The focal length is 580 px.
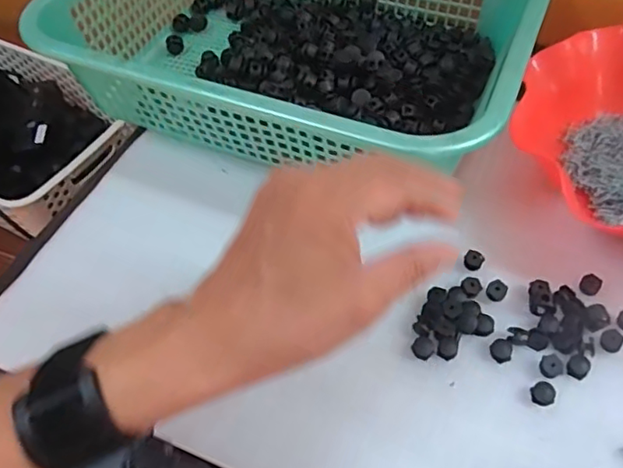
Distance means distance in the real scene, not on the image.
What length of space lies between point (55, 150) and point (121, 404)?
0.565 metres

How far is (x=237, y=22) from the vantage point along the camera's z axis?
59.2cm

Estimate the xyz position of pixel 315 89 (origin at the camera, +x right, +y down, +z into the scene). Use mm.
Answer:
(4, -124, 489)

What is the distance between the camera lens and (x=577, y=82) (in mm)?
468

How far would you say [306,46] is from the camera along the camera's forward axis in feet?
1.754

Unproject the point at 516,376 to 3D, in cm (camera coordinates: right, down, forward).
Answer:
(13.0, 9.0, 36.8)

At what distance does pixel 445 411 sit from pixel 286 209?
197mm

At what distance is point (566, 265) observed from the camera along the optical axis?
1.333 feet

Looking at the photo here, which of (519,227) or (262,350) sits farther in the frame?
(519,227)

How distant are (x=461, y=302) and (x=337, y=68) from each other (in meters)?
0.234

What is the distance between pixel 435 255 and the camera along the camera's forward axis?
0.275 meters

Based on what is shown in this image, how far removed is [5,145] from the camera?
0.694 m

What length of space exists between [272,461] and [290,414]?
2.7cm

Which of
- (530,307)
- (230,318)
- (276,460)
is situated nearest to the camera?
(230,318)

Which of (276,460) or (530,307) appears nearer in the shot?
(276,460)

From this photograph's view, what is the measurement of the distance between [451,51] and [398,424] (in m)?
0.346

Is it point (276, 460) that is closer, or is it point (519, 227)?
point (276, 460)

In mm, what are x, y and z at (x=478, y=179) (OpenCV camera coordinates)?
(124, -41, 424)

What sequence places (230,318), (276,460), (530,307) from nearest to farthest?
(230,318) → (276,460) → (530,307)

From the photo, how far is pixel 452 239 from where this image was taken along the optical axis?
0.415 m

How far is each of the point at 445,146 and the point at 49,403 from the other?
0.249m

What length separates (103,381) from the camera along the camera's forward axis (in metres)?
0.246

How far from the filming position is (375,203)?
243mm
